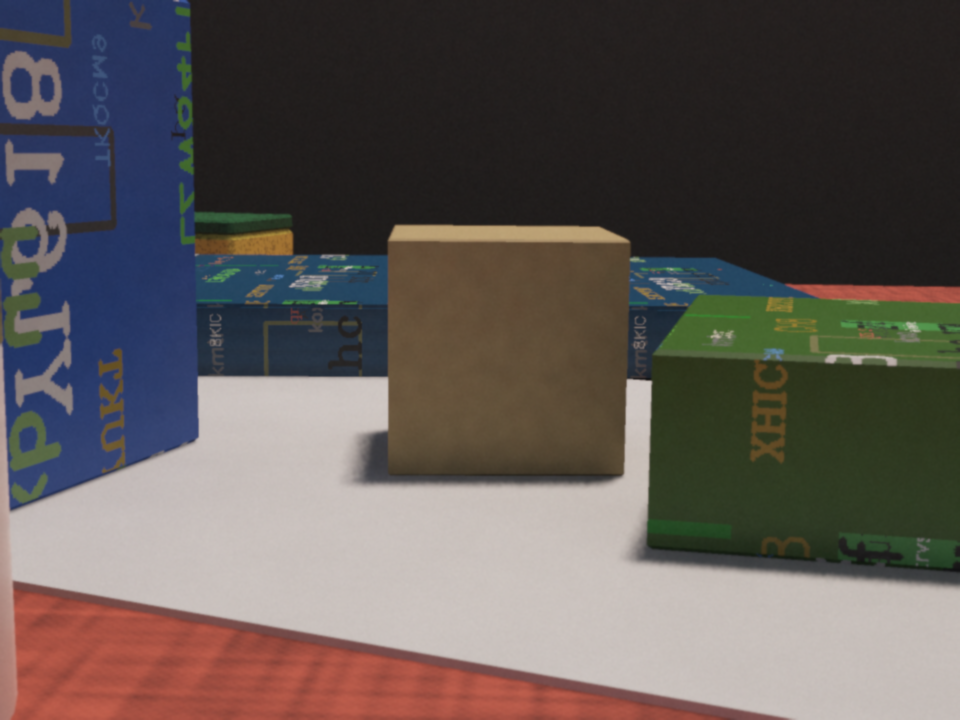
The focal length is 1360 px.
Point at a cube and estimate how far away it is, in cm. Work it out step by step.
Location: (507, 351)
Edge pixels: (388, 350), (627, 350)
Size in pixels = 627 − 388 = 239 px
Actual size ≈ 4.4 cm
Depth = focal length × actual size ÷ size in pixels = 1360 × 4.4 ÷ 239 = 25.0 cm
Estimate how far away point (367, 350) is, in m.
0.360
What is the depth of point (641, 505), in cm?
23.3
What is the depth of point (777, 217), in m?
0.850
